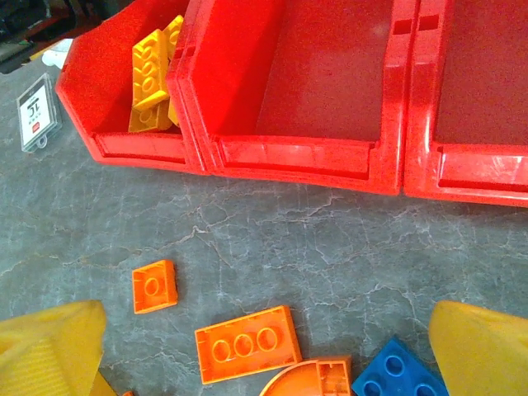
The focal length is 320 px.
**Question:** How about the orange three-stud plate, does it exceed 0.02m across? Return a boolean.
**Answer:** True

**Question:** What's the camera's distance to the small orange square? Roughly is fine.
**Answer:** 0.24m.

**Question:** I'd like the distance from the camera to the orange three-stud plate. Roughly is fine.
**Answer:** 0.19m.

